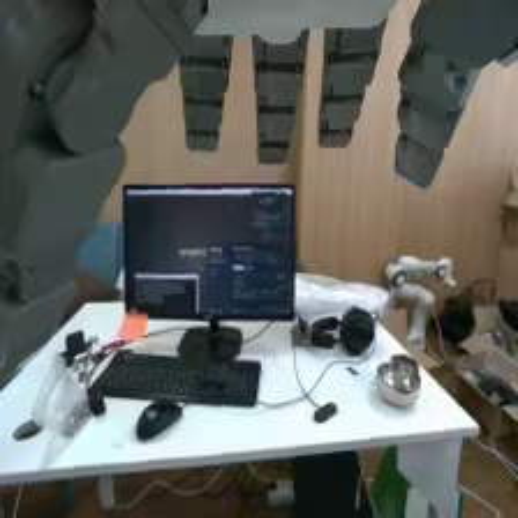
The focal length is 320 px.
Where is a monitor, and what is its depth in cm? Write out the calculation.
Pixel: (213, 255)
Edge pixels: (126, 270), (294, 270)
Size in the image = 294 - 126 = 168 px
Actual size: about 54.0 cm
Depth = focal length * actual size / size in the image = 320 * 54.0 / 168 = 102.9 cm
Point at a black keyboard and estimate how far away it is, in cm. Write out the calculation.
Pixel: (130, 375)
Edge pixels: (103, 373), (258, 385)
Size in the image = sqrt((258 - 103)^2 + (385 - 373)^2) = 155 px
Actual size: about 43.5 cm
Depth = focal length * actual size / size in the image = 320 * 43.5 / 155 = 89.8 cm
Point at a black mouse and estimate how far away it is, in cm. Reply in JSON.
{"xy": [158, 417], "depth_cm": 71.2}
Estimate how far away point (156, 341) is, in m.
1.08
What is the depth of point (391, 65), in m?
2.56
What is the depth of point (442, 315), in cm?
305.1
